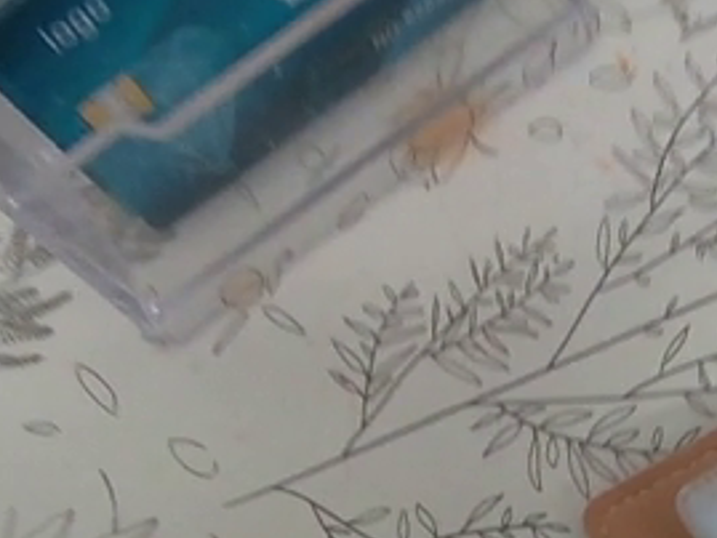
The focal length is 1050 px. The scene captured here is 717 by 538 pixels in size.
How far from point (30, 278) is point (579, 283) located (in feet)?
0.36

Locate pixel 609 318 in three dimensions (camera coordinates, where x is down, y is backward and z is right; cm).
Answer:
(0.9, -18.8, 4.4)

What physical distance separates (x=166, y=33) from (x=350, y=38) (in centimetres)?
3.4

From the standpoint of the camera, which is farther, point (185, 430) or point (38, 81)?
point (185, 430)

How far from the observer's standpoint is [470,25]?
0.19 meters

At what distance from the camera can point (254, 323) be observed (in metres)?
0.20

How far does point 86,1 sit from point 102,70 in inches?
0.50

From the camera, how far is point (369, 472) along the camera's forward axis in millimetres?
191

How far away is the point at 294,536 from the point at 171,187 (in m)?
0.07

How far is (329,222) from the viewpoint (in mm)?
203

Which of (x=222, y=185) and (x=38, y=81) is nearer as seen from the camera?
(x=38, y=81)

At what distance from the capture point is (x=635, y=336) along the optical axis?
0.610 ft

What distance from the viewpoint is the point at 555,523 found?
18.2cm

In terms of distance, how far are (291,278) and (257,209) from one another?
1.5 centimetres

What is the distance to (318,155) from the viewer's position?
0.662 feet

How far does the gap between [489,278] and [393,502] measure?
0.04 metres

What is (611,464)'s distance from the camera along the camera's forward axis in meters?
0.18

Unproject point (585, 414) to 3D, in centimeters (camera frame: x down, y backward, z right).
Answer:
(2.5, -18.5, 3.9)

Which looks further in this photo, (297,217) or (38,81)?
(297,217)

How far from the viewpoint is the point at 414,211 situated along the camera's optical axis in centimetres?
20.1

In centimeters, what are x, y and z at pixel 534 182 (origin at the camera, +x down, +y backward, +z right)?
(-1.6, -19.6, 3.3)
